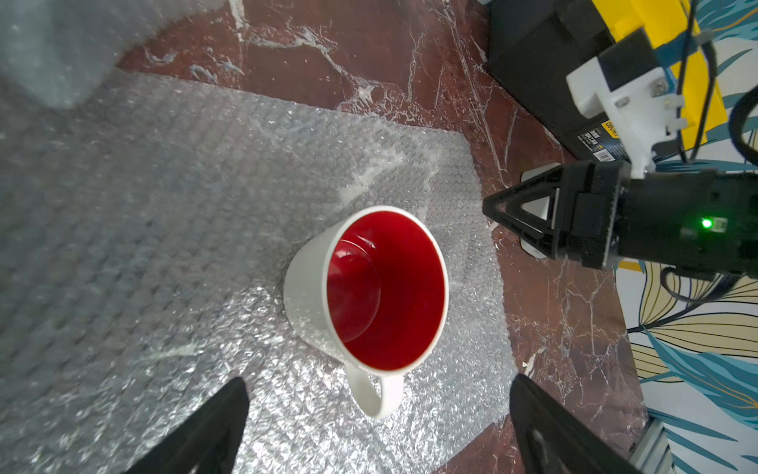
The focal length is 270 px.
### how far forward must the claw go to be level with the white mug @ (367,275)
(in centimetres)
12.2cm

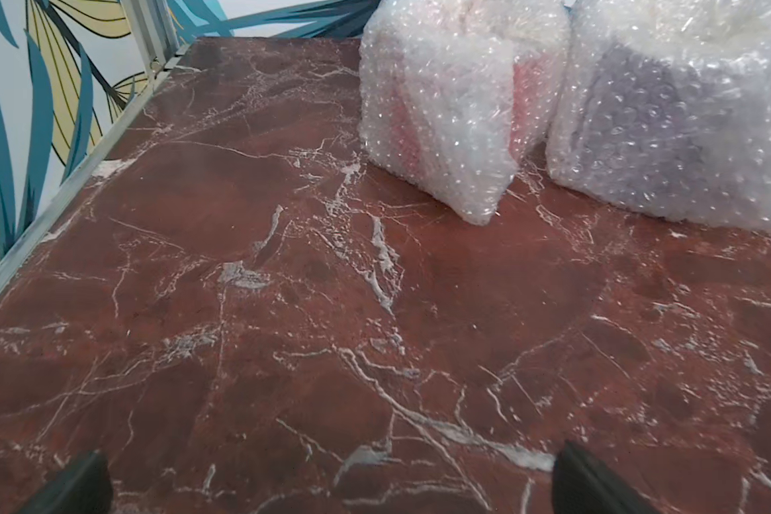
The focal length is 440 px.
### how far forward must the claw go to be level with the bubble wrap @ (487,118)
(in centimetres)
13.2cm

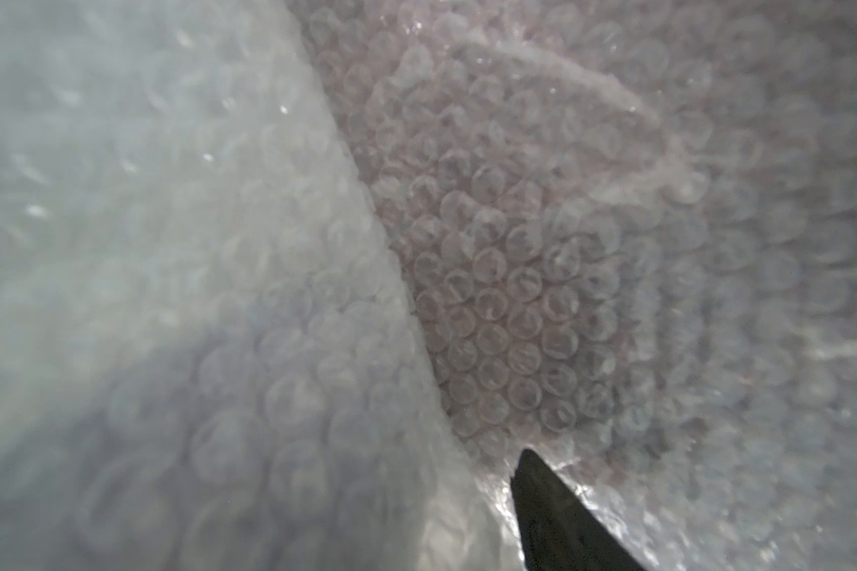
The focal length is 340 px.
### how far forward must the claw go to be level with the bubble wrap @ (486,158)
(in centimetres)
3.8cm

